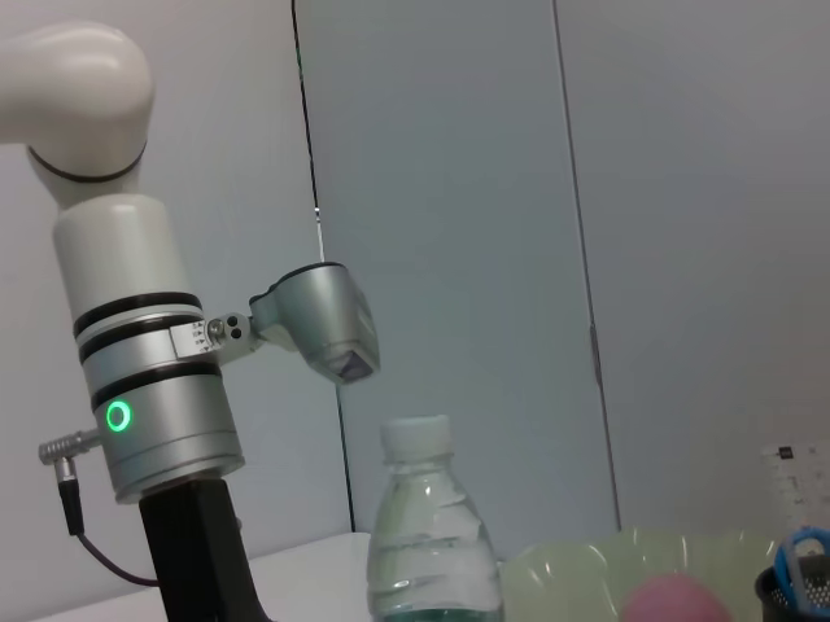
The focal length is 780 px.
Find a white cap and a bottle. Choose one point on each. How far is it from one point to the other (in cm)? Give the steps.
White cap: pixel (416, 439), depth ≈ 34.1 cm
Bottle: pixel (433, 570), depth ≈ 33.1 cm
Offset in the image plane ≈ 5.4 cm
Depth offset = 34.1 - 33.1 = 1.0 cm
Distance = √(offset in the image plane² + depth offset²) = √(5.4² + 1.0²) = 5.5 cm
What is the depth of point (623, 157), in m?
0.595
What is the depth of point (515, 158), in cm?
68.0
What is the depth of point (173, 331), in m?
0.357
